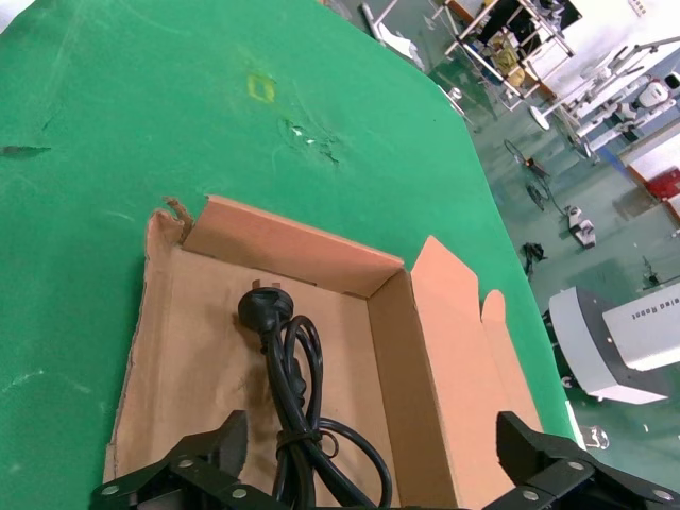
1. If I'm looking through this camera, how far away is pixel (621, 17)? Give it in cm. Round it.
431
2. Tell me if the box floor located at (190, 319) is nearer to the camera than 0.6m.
yes
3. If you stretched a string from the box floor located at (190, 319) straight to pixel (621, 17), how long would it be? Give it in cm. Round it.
565
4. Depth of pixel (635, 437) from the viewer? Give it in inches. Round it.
92
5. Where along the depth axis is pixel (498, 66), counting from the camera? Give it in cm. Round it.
422
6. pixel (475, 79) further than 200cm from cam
yes
